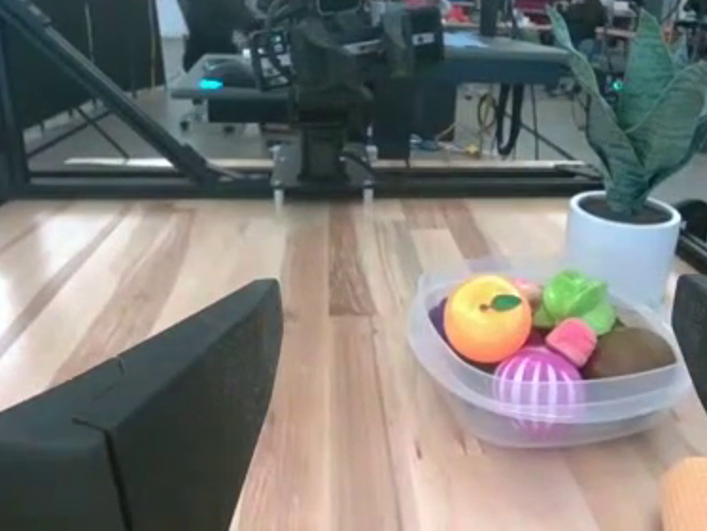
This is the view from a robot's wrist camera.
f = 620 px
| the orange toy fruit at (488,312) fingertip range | 25.2 centimetres |
